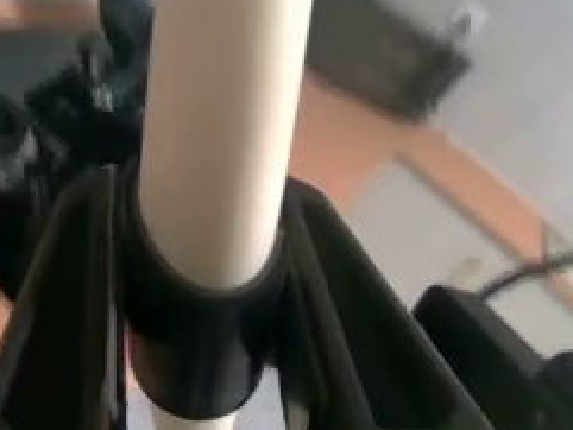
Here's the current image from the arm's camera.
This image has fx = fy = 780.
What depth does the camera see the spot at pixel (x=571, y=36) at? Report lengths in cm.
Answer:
170.0 cm.
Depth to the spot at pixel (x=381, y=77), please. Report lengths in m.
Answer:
1.686 m.
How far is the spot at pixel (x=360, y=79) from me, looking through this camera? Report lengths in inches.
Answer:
66.6 in.
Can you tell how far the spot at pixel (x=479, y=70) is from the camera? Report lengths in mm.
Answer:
1764 mm.
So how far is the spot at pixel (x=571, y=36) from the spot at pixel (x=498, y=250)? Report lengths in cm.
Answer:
48.5 cm.
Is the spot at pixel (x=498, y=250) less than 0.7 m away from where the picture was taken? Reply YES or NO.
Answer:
NO.
